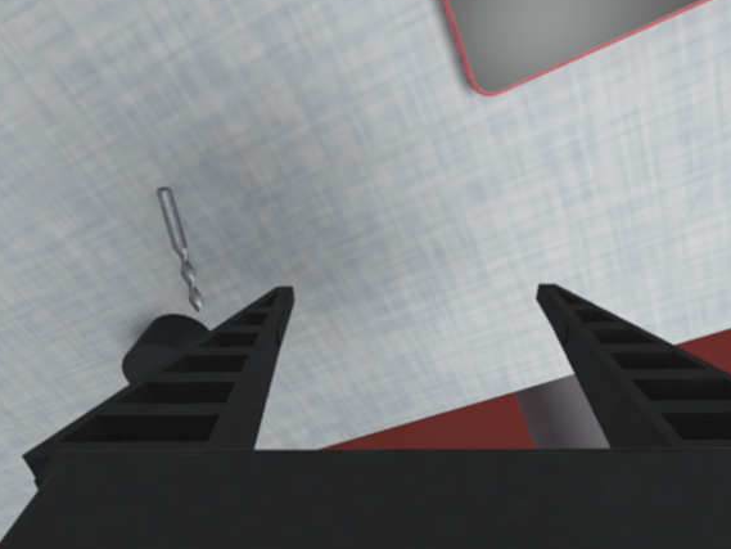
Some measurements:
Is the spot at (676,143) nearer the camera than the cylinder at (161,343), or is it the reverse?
the spot at (676,143)
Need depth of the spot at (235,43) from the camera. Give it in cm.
approx. 17.1cm
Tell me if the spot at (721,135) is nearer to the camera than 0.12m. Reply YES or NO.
NO
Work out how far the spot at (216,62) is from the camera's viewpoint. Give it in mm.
approx. 175mm
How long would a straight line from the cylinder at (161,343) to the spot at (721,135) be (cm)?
approx. 28.9cm
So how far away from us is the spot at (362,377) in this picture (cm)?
approx. 26.7cm
